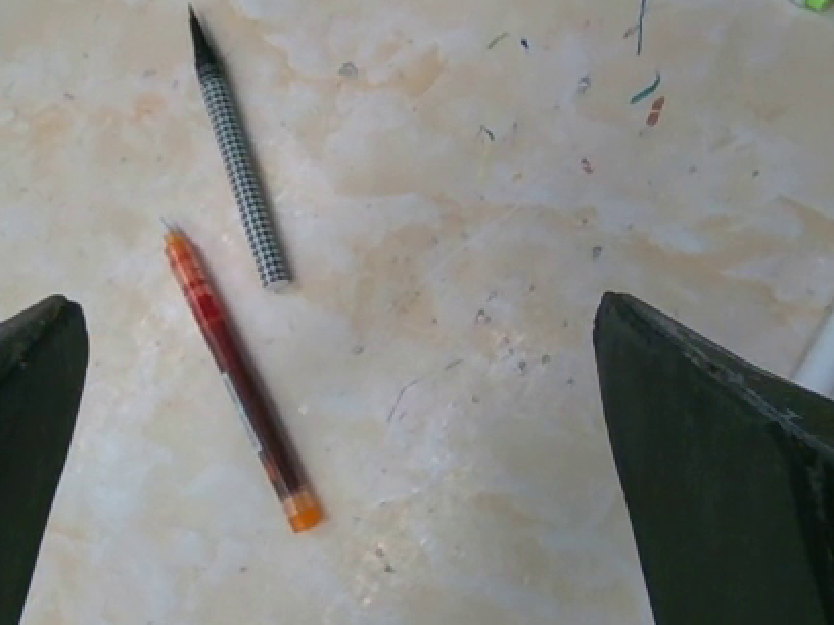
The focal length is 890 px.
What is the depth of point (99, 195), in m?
0.349
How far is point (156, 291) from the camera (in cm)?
33.0
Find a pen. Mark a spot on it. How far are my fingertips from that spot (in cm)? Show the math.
Where the fingertips would meet: pixel (340, 316), depth ~ 14.9 cm
Pen: pixel (270, 442), depth ~ 29.3 cm
Ahead = object depth - fingertip depth = 29.3 - 14.9 = 14.4 cm
Right of the fingertips ~ -2.7 cm
Down from the fingertips ~ 6.2 cm
Distance = sqrt(ahead**2 + right**2 + down**2) = sqrt(14.4**2 + (-2.7)**2 + 6.2**2) = 15.9 cm
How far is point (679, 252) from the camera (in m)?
0.270
